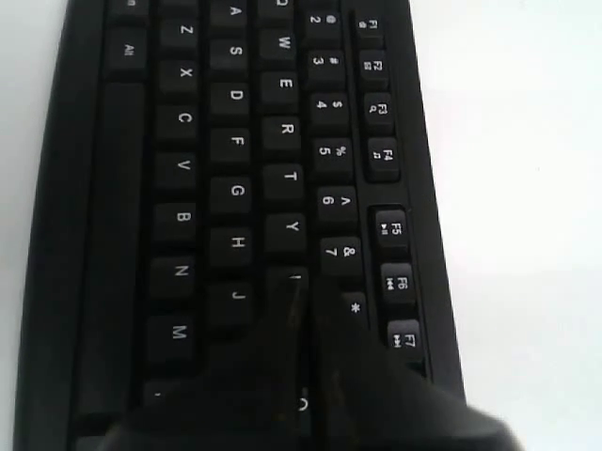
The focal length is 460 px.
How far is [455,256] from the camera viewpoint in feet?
0.62

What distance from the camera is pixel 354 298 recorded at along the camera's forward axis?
15.7 centimetres

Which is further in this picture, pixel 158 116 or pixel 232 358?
pixel 158 116

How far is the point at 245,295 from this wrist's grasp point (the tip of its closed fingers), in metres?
0.04

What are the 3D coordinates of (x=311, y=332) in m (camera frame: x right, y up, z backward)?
(0.002, -0.027, -0.098)

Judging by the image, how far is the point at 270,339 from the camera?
0.08m

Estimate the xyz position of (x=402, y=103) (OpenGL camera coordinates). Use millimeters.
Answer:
(40, 41, -185)

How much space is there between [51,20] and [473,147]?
190 mm

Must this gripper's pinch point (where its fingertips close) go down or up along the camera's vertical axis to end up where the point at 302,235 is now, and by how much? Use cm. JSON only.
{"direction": "up", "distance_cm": 2.4}

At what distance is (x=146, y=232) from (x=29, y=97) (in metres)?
0.08

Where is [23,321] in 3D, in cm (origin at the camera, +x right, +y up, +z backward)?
(-9.3, -3.9, -15.7)

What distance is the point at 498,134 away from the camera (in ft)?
0.68

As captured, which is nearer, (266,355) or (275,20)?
(266,355)

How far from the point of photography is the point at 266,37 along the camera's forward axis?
0.608ft

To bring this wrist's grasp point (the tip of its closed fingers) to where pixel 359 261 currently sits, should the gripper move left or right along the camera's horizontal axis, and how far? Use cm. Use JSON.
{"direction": "right", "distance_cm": 1.9}

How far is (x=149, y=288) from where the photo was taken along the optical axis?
154 mm

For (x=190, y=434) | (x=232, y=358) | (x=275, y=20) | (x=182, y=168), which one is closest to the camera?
(x=190, y=434)

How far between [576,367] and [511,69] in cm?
13.1

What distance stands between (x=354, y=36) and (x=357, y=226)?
80 millimetres

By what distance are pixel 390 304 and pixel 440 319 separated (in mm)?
19

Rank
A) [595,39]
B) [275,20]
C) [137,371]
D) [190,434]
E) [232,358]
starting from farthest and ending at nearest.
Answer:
[595,39]
[275,20]
[137,371]
[232,358]
[190,434]

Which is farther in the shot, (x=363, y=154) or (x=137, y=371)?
(x=363, y=154)

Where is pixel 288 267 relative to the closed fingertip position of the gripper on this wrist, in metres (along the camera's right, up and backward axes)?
(-0.006, 0.013, -0.039)

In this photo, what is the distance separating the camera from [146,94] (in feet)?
0.58

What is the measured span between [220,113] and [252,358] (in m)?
0.12

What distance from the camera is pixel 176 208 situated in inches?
6.39

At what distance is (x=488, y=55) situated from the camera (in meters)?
0.22
